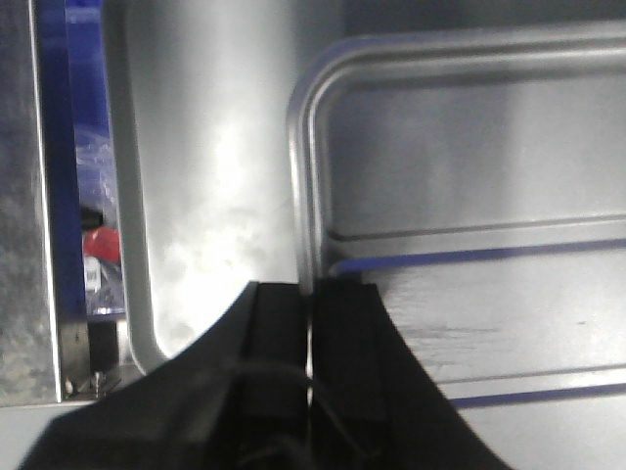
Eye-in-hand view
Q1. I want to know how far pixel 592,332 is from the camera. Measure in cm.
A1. 13.8 centimeters.

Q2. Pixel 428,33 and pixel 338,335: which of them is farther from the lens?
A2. Pixel 428,33.

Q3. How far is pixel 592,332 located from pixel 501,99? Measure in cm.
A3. 7.2 centimeters.

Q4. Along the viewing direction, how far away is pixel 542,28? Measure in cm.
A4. 12.0 centimeters.

